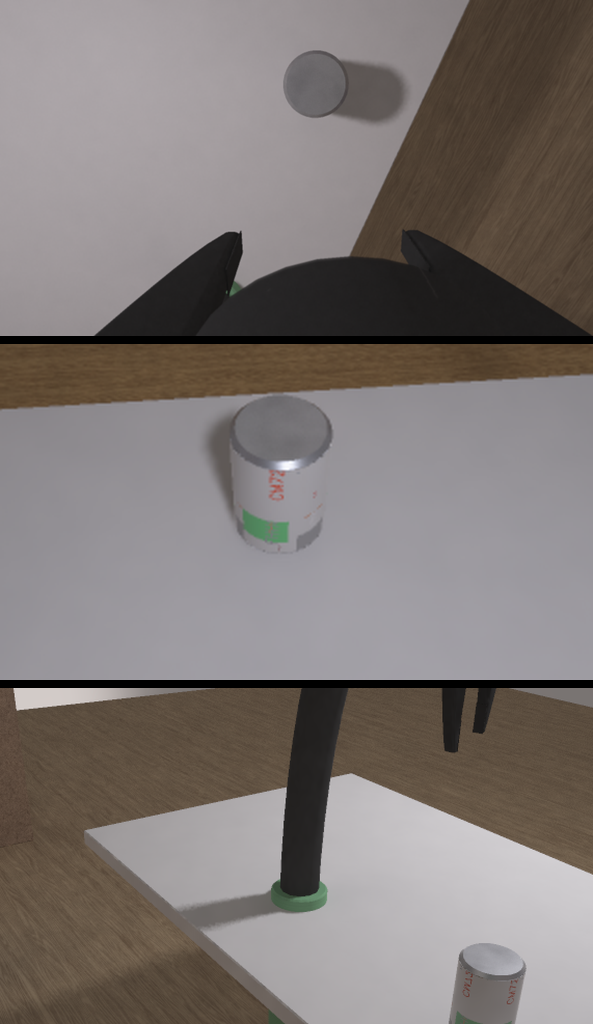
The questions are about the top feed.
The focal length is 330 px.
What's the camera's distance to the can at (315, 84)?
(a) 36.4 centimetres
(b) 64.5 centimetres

(a)

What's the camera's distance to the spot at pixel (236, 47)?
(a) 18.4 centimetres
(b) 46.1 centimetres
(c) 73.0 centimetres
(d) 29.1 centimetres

(b)

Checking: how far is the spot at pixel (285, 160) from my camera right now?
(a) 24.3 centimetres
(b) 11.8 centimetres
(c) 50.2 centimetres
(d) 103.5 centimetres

(c)

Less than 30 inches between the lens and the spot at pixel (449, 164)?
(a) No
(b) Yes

(a)

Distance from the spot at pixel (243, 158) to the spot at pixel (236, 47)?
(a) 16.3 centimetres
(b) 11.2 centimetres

(a)

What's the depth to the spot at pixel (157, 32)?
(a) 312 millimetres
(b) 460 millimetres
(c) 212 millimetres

(b)

